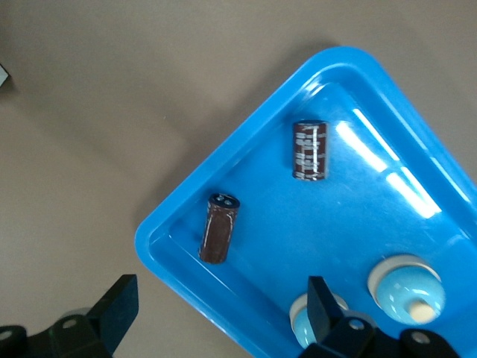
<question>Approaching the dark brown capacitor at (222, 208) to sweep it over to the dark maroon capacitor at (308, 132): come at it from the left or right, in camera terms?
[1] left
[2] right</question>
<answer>1</answer>
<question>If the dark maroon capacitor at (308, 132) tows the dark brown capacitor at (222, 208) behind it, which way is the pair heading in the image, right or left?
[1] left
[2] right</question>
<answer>2</answer>
